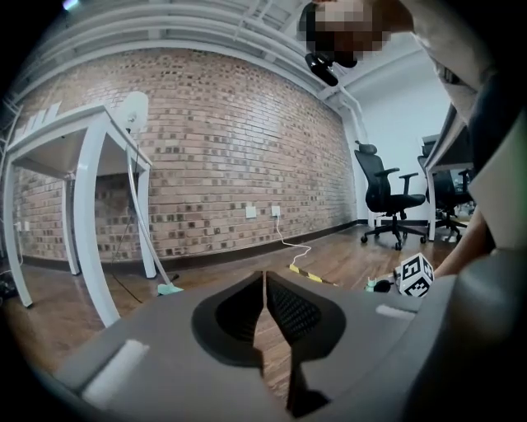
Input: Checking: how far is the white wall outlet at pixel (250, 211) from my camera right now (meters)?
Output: 1.028 m.
